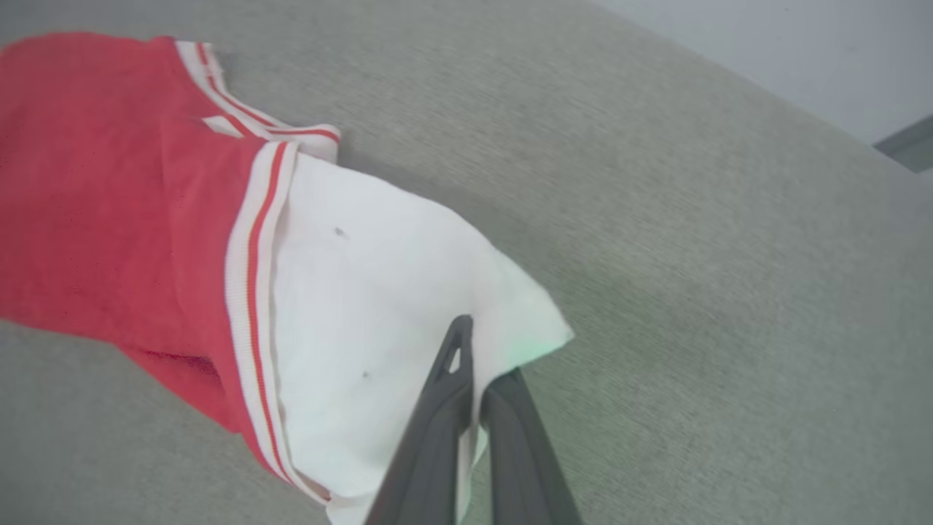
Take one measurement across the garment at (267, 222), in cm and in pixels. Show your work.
Actual span ≈ 15.3 cm
Edges: (163, 383), (330, 126)
Span in the image = √((330 − 163)² + (383 − 126)²) = 306 px
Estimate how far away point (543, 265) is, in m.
0.192
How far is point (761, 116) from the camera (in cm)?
22.4
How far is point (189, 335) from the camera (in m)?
0.161
